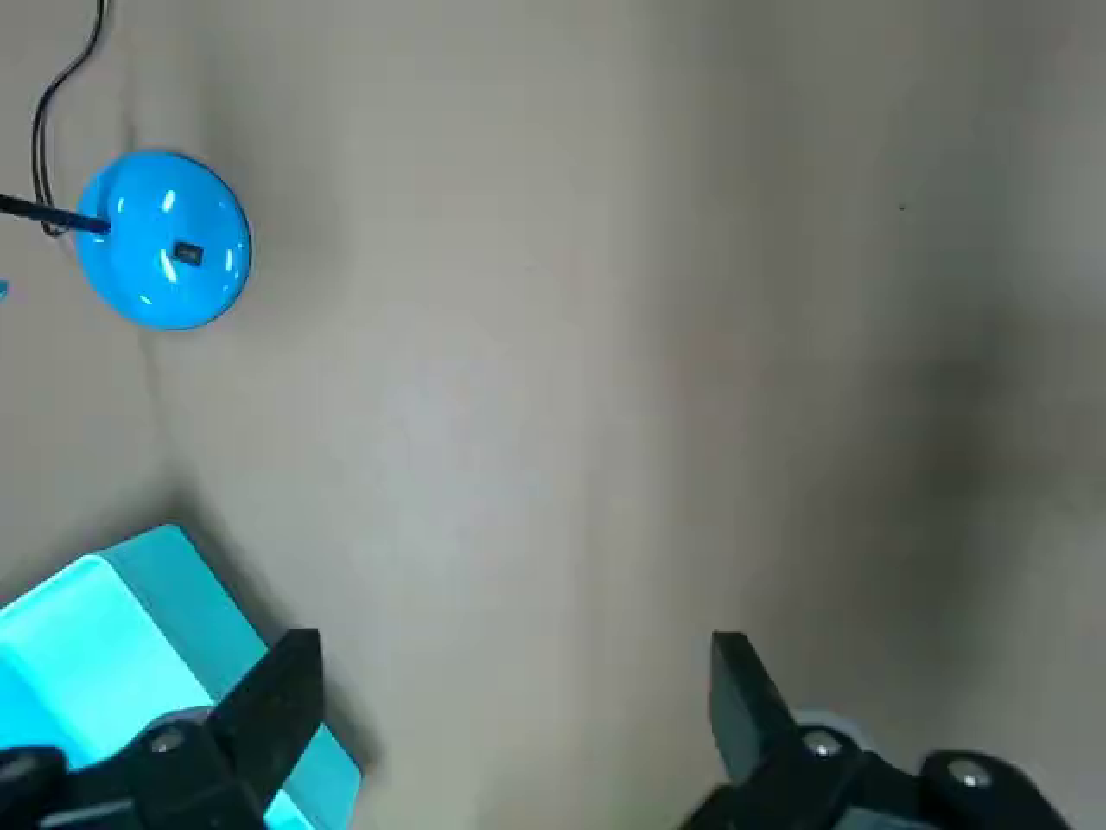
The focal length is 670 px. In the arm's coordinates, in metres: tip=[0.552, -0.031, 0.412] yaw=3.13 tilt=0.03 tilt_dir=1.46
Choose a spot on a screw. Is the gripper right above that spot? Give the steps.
Screw: at (965, 770)
Spot straight below the gripper: (556, 405)
Error right in the image ≈ 0.065 m
Error up in the image ≈ 0.014 m (measured in the arm's xy plane; from this camera angle, the point appears below the landing spot)
Image right, in the arm's axes = (cos(yaw), sin(yaw)) = (cos(3.13), sin(3.13)) = (-1.000, 0.012)
Image up, in the arm's axes = (-sin(yaw), cos(yaw)) = (-0.012, -1.000)
Move = error right × image right + error up × image up = 0.065 × (-1.000, 0.012) + 0.014 × (-0.012, -1.000) = (-0.065, -0.013) m
Goal = tip + move = (0.552, -0.031) + (-0.065, -0.013) = (0.487, -0.044) m
Length of the move = √((-0.065)² + (-0.013)²) = 0.066 m
Lined up (within 0.02 m)? 0.066 ≥ 0.02, so no
